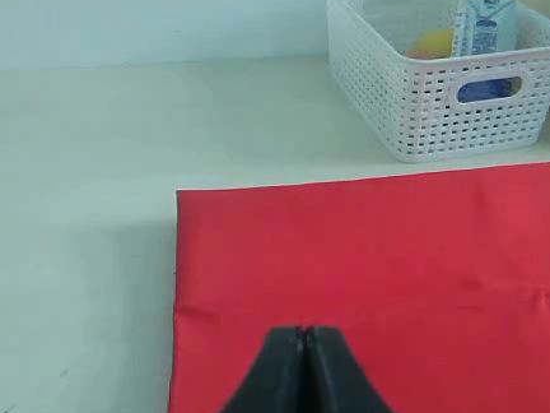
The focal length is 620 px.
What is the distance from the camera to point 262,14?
64.3 centimetres

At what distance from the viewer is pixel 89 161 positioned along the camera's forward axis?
1.665 feet

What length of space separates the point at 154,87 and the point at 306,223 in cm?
28.6

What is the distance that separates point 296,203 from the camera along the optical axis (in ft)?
1.359

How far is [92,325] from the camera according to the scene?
14.21 inches

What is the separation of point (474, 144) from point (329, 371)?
0.433m

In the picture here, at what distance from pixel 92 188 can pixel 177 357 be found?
0.198 metres

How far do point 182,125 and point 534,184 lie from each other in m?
0.292

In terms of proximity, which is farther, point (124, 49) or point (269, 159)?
point (124, 49)

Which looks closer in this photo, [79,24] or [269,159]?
[269,159]

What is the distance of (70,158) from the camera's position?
510mm

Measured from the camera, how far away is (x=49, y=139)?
0.535m

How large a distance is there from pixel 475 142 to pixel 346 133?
0.107m

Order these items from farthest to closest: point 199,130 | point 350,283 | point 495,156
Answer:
point 199,130 > point 495,156 > point 350,283

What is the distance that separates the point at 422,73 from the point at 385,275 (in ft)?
0.511

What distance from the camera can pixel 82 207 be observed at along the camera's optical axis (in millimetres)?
456

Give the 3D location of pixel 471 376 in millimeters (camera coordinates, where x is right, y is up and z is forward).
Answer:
(101, -87, 318)

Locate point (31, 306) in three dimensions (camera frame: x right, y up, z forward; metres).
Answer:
(-0.142, -0.058, 0.376)

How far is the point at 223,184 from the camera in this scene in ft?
1.562

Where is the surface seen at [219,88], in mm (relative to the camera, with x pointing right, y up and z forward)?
(-54, 115, 612)

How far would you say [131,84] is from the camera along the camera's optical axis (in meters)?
0.621

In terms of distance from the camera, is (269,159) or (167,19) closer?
(269,159)

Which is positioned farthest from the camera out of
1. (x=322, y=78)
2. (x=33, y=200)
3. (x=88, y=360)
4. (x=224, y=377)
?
(x=322, y=78)
